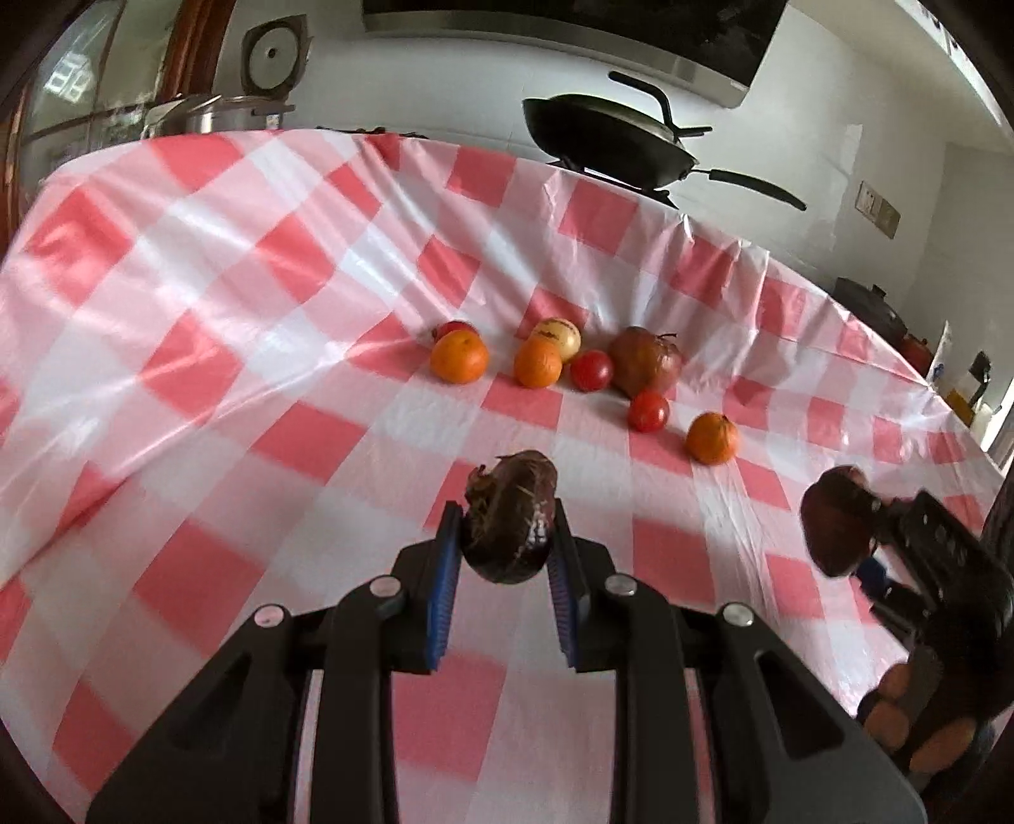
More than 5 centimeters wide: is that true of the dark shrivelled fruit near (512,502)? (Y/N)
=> N.
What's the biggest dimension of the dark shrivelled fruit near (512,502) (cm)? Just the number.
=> 3.7
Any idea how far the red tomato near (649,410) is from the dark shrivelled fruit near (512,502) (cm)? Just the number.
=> 22.2
